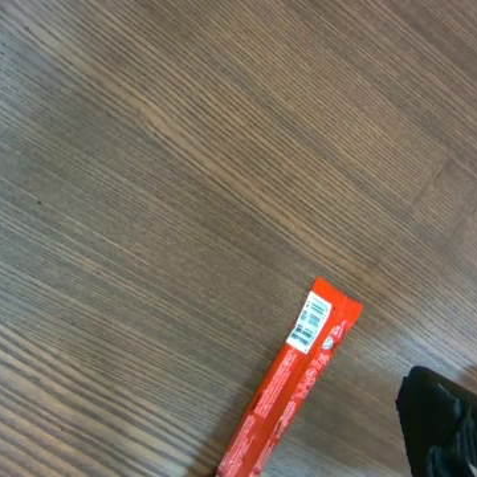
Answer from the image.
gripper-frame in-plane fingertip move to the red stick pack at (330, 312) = 3.2 inches right, 3.0 inches down.
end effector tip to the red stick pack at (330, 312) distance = 7.0 inches.
